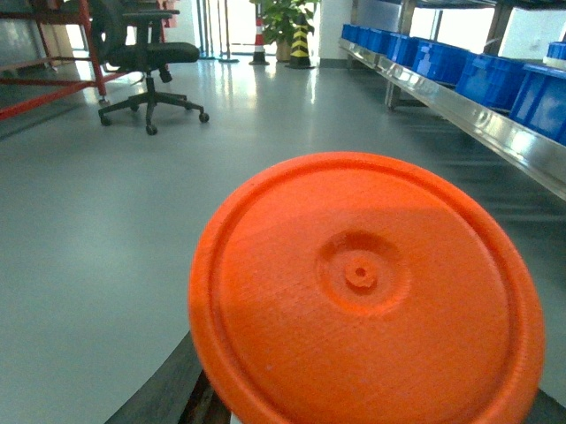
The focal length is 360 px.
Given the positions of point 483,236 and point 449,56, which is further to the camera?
point 449,56

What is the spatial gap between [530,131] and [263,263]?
1155mm

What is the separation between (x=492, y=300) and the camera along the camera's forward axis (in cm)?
6.4

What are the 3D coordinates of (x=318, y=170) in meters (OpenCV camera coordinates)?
(0.006, -0.009, 0.067)

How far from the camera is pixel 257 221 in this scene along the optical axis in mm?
65

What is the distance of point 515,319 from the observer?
0.064 m

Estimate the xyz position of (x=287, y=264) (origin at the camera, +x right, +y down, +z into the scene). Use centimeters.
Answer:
(0.0, 0.8, 6.5)

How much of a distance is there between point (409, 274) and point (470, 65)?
5.264ft

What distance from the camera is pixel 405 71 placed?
190.6 centimetres

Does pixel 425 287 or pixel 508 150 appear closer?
pixel 425 287

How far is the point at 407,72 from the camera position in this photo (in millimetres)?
1890

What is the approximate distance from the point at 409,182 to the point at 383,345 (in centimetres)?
3.1

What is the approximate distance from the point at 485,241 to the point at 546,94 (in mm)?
1175

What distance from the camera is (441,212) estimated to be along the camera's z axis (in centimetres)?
6.6

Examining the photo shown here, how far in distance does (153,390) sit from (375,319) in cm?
4.3

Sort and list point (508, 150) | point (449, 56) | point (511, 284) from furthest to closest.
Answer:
point (449, 56) → point (508, 150) → point (511, 284)

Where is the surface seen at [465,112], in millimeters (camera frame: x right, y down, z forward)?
(647, -395, 1292)

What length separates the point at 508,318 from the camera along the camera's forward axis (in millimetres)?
64

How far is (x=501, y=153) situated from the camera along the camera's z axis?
107.5 cm

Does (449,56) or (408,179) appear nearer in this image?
(408,179)

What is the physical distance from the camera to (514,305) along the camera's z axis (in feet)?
0.210

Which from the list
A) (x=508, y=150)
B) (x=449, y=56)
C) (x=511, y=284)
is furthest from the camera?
(x=449, y=56)

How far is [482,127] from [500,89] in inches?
6.59
